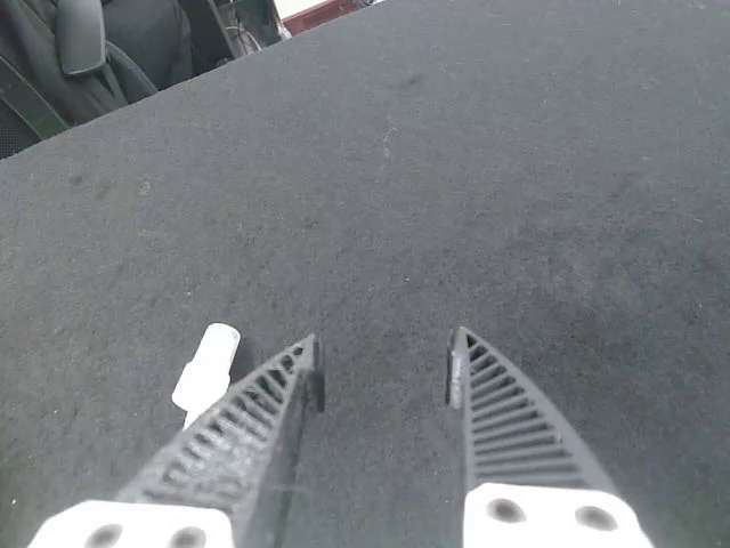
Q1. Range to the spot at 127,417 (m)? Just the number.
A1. 0.260

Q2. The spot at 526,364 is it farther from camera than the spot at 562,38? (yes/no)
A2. No.

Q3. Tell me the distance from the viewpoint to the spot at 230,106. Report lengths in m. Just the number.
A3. 0.368

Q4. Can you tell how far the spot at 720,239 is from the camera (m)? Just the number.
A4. 0.241

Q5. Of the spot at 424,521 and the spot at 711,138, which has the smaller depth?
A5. spot at 424,521

